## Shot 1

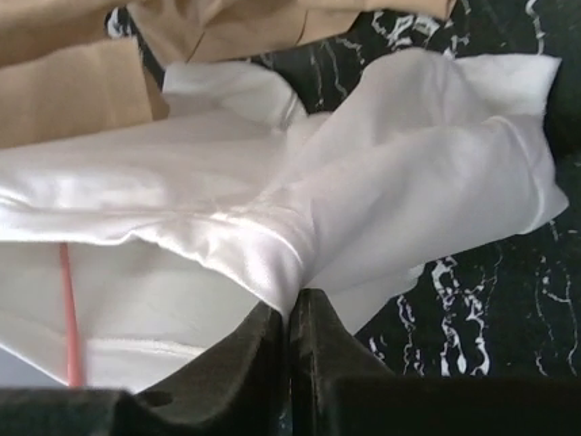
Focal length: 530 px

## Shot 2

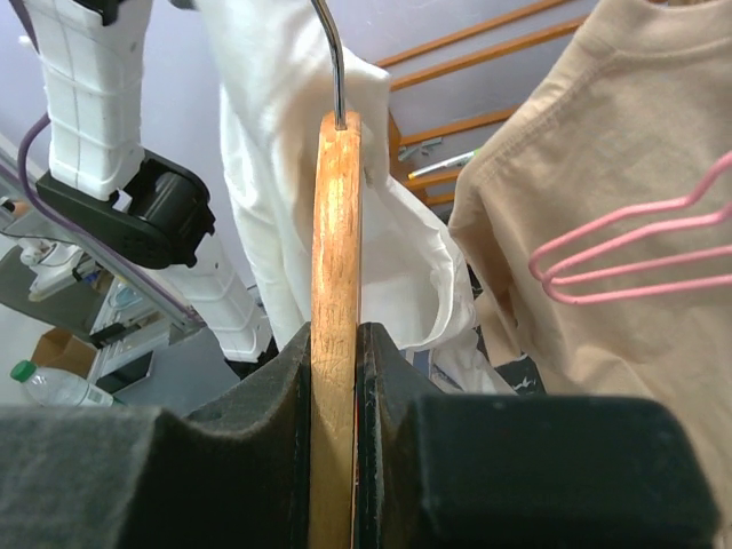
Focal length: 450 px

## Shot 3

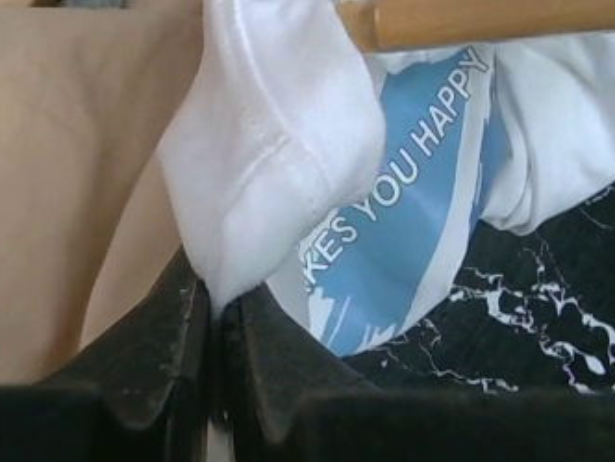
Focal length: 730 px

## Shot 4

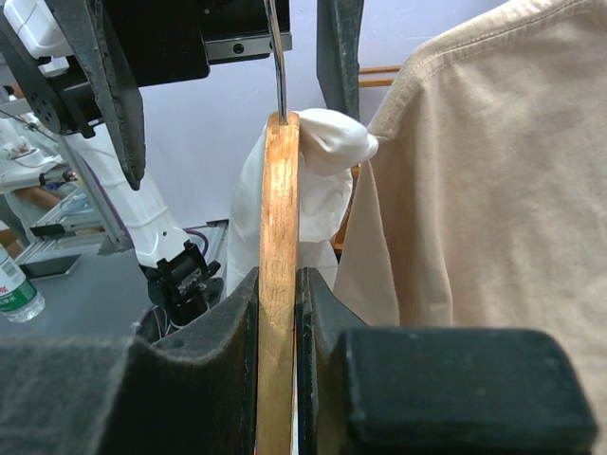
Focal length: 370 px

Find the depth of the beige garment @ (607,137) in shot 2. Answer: 27.4 cm
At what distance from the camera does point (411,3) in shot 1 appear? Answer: 31.6 cm
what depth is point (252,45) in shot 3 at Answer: 14.0 cm
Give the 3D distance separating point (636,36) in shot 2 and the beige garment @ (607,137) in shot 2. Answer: 5.6 cm
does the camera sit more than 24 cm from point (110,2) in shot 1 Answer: yes
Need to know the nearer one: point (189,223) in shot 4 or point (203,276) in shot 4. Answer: point (203,276) in shot 4
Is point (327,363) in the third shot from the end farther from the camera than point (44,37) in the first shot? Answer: no
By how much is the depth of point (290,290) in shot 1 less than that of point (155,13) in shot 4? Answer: 3.5 cm
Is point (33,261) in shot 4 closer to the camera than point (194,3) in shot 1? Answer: no
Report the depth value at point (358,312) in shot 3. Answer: 32.3 cm
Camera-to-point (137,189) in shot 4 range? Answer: 15.3 cm
